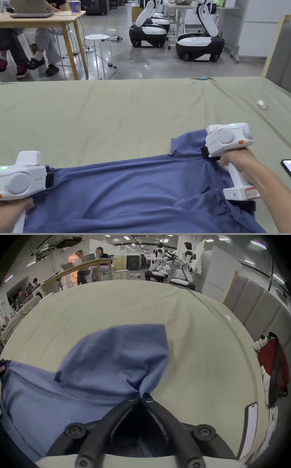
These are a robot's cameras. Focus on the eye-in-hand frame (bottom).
Looking through the camera, the sleeve near column 122, row 350 is about 0.13 m away.
The front-to-back separation from the spot at column 144, row 397 back to the spot at column 172, row 292 is 0.29 m.
The spot at column 187, row 310 has a depth from the camera of 0.27 m.
A string stretched from the sleeve near column 122, row 350 to the spot at column 144, row 397 would measure 0.07 m.
The distance from the camera to the spot at column 86, row 318 is 0.20 m.
Measured from the camera, the spot at column 84, row 401 is 0.09 m away.
The distance between the lens and the spot at column 70, row 386 is 0.09 m.
